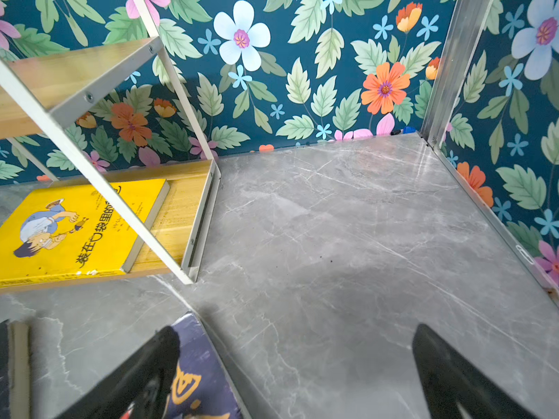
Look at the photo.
Operator: Of pixel column 82, row 41 and pixel column 78, row 335, which one is farther from the camera?
Robot: Pixel column 82, row 41.
Operator: Where along the depth axis is pixel column 478, row 27, counting from the camera (cm)?
Robot: ~33.1 cm.
Operator: Give the depth of pixel column 356, row 237 relative to the camera. [cm]
Robot: ~30.5 cm.
Operator: Is pixel column 137, row 105 or pixel column 436, row 286 the nearer one?
Robot: Pixel column 436, row 286.
Operator: How far away from the viewer does pixel column 351, row 171 sit (cm)?
Robot: ~39.1 cm.
